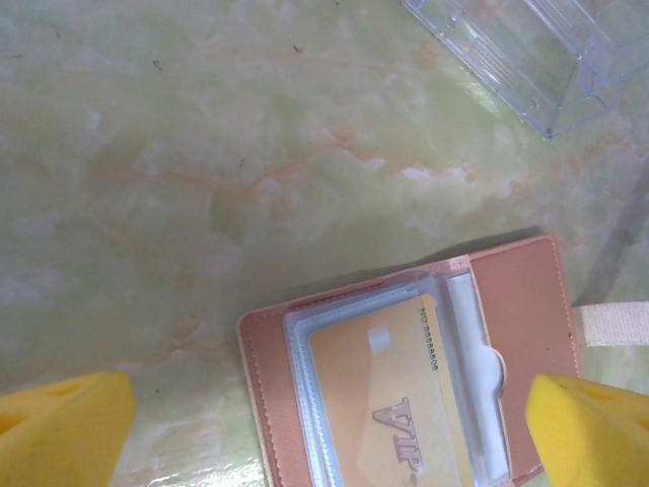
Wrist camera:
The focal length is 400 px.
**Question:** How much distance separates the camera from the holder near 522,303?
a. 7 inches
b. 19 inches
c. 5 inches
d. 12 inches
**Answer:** a

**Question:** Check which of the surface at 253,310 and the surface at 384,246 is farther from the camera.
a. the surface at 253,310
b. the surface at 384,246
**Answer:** b

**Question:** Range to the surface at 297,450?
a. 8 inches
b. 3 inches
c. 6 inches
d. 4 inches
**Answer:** c

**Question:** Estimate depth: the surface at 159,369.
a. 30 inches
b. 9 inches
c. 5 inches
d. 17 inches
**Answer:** c

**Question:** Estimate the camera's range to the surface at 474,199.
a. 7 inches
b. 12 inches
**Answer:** a

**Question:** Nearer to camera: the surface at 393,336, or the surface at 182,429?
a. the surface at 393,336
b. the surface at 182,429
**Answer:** b

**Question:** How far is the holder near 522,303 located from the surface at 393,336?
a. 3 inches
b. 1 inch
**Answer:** a

